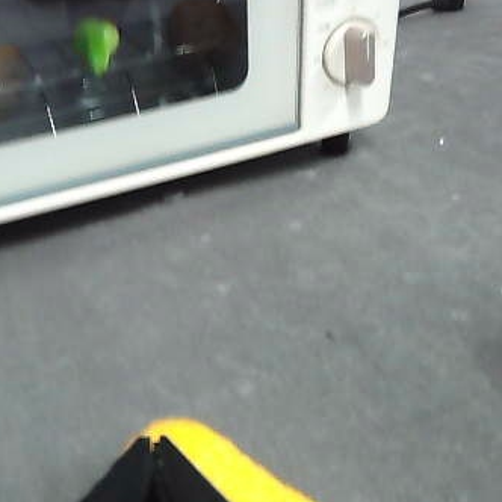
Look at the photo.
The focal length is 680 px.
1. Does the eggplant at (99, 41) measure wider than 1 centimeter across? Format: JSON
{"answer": true}
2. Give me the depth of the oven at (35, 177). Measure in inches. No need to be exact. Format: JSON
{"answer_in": 16}
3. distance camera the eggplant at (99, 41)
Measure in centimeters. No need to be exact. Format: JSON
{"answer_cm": 38}
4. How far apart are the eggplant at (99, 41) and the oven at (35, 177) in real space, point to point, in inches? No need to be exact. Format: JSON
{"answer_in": 3}
